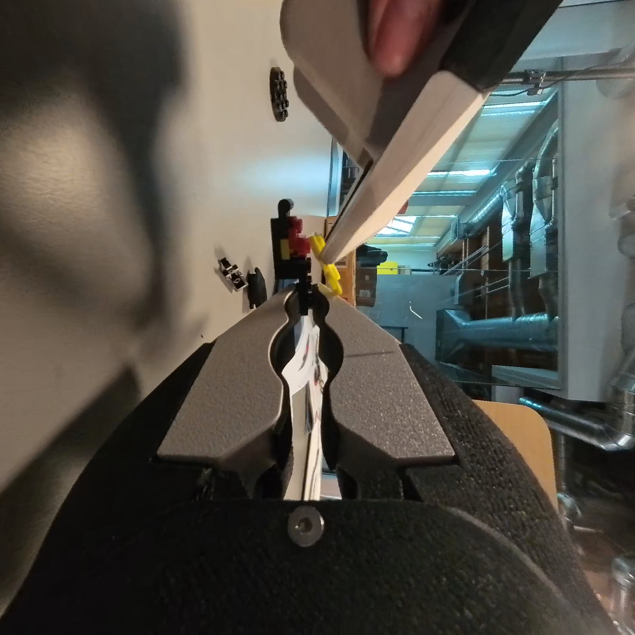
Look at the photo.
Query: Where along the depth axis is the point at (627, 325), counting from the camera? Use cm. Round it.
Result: 245
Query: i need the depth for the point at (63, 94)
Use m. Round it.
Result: 0.07
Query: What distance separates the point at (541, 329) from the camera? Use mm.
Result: 3625
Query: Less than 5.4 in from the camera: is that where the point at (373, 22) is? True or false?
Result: true
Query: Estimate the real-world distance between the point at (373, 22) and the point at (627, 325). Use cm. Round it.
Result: 335
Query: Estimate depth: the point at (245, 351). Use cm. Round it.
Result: 9
